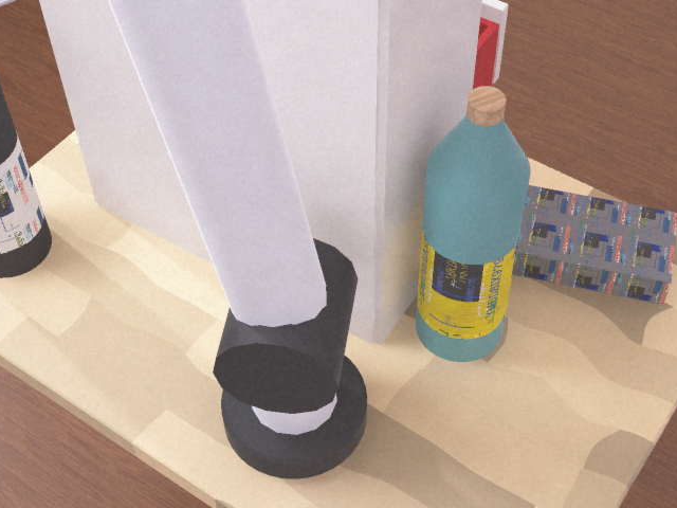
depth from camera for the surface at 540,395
Approx. 1.052 m.
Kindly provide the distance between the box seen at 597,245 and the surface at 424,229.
Approx. 0.239 m.
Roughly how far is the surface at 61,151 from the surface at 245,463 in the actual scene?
Approx. 0.470 m.
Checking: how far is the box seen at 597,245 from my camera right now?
Approx. 1.119 m.
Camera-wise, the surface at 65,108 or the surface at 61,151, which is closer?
The surface at 61,151.
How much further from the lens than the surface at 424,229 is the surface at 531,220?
Approx. 0.167 m.
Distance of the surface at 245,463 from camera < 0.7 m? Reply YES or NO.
NO.
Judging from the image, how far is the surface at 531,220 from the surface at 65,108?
Approx. 1.332 m.
